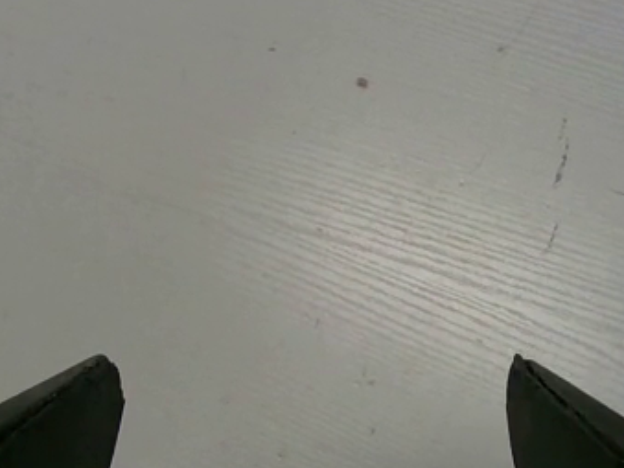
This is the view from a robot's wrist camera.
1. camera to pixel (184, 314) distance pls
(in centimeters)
38.8 centimeters.
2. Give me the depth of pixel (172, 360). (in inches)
15.1 inches.
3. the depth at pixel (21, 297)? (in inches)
16.3 inches.
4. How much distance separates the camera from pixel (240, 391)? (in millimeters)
371 millimeters.
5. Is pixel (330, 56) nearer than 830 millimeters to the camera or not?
Yes.
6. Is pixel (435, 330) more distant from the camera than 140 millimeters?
Yes.
